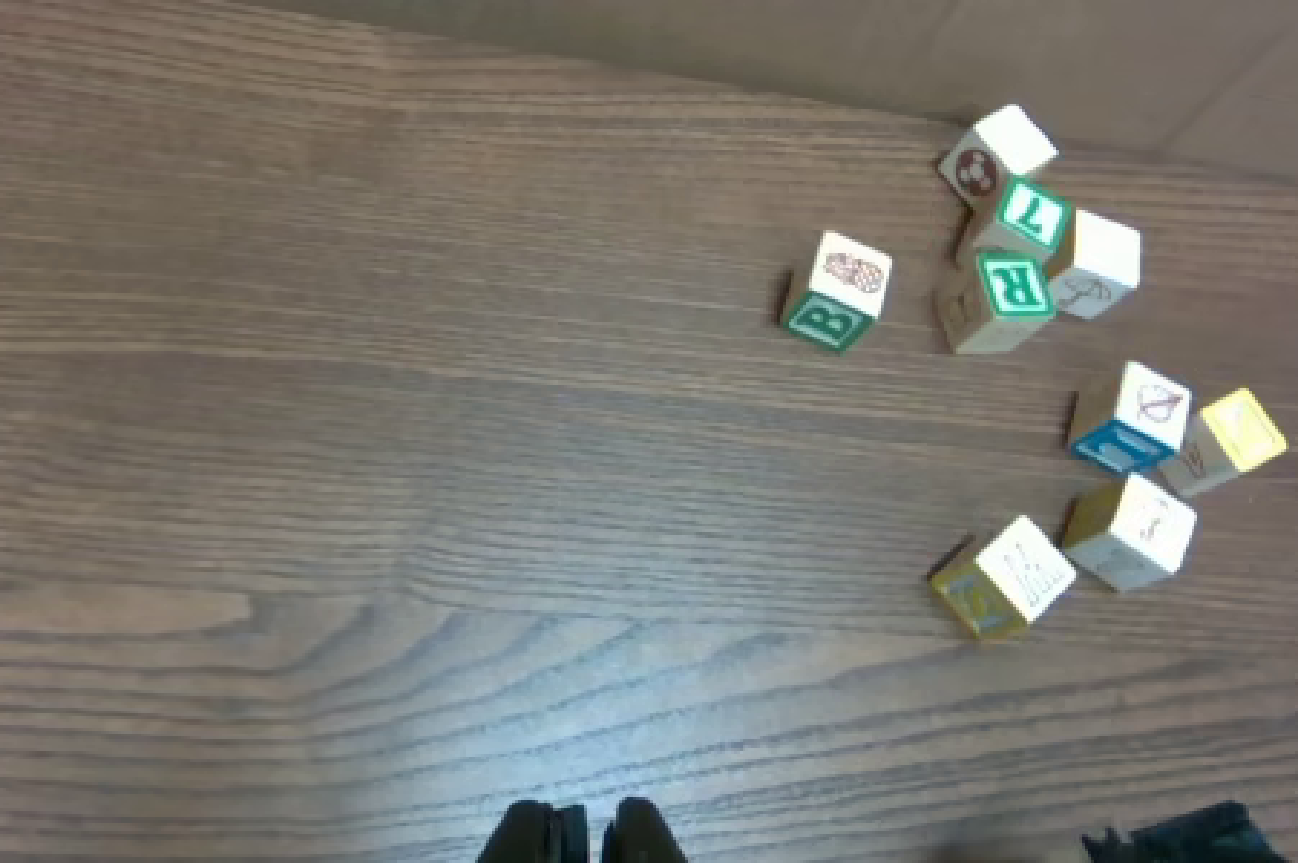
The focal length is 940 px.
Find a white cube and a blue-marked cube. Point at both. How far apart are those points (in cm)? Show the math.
White cube: at (1003, 148), depth ≈ 40.3 cm
Blue-marked cube: at (1138, 404), depth ≈ 36.9 cm
Gap in the image plane ≈ 12.1 cm
Depth gap = 40.3 − 36.9 = 3.4 cm
Distance = √(gap in the image plane² + depth gap²) = √(12.1² + 3.4²) = 12.6 cm
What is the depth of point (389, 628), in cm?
31.3
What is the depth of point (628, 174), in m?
0.396
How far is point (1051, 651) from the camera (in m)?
0.359
